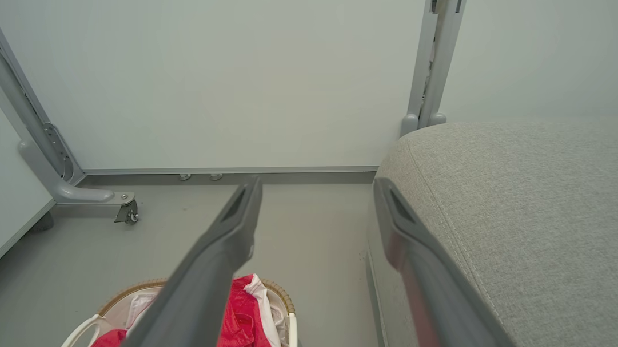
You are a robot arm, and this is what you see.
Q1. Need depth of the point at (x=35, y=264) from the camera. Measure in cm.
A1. 66.1 centimetres

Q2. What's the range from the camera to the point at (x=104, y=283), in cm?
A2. 61.9 centimetres

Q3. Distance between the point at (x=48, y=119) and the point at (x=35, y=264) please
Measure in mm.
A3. 380 millimetres

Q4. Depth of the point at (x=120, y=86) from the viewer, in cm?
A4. 67.2 centimetres

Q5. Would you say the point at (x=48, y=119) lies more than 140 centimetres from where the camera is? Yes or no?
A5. no

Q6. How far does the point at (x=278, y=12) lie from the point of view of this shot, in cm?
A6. 57.7 centimetres

